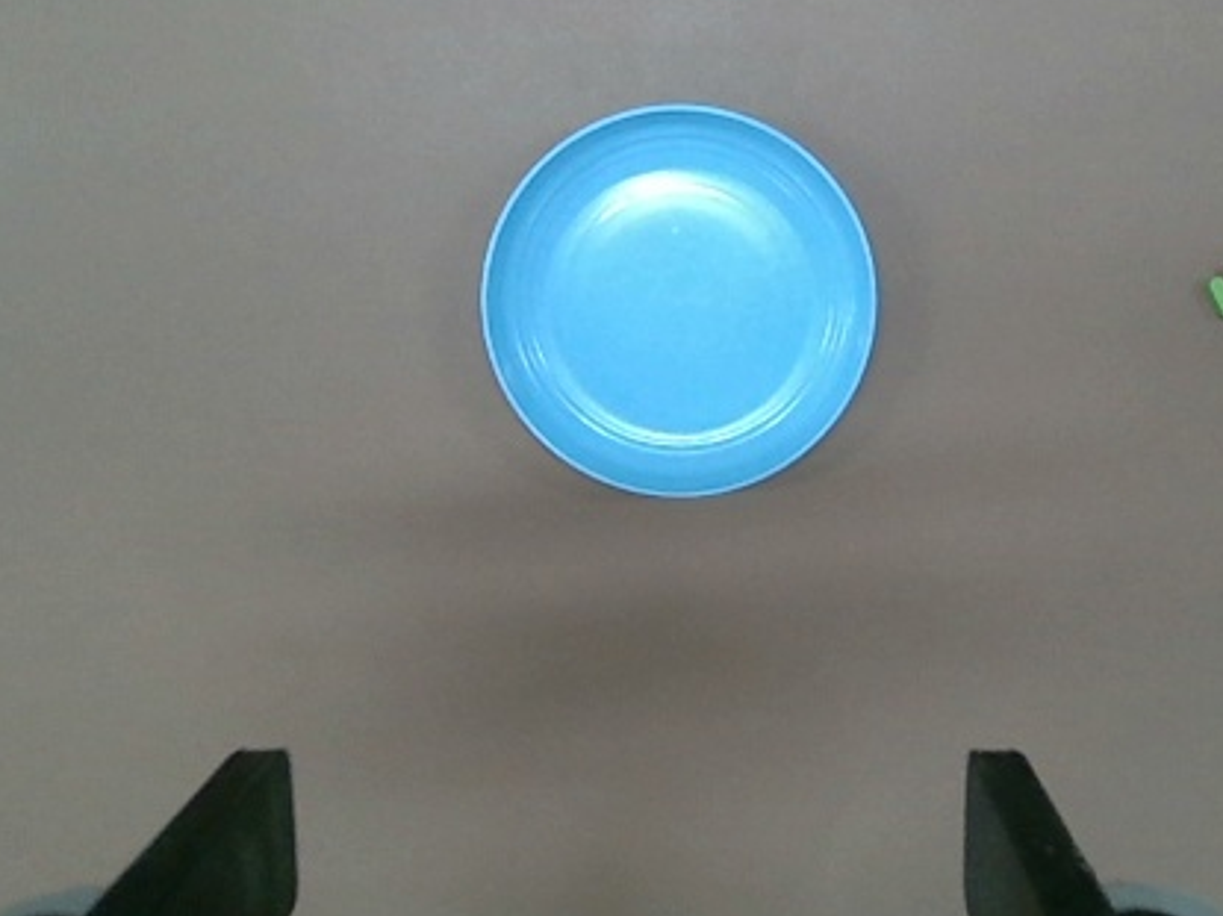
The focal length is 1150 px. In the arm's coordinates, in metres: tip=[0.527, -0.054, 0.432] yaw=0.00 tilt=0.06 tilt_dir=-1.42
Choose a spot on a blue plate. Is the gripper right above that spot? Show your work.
Blue plate: pixel (679, 293)
Spot straight below the gripper: (678, 339)
Error right in the picture ≈ 0.001 m
Error up in the picture ≈ 0.024 m
Picture right, in the arm's axes = (cos(yaw), sin(yaw)) = (cos(0.00), sin(0.00)) = (1.000, 0.000)
Picture up, in the arm's axes = (-sin(yaw), cos(yaw)) = (0.000, 1.000)
Move = error right × picture right + error up × picture up = 0.001 × (1.000, 0.000) + 0.024 × (0.000, 1.000) = (0.001, 0.024) m
Goal = tip + move = (0.527, -0.054) + (0.001, 0.024) = (0.528, -0.030) m
Distance to move = √(0.001² + 0.024²) = 0.024 m
Lined up (within 0.02 m)? 0.024 ≥ 0.02, so no
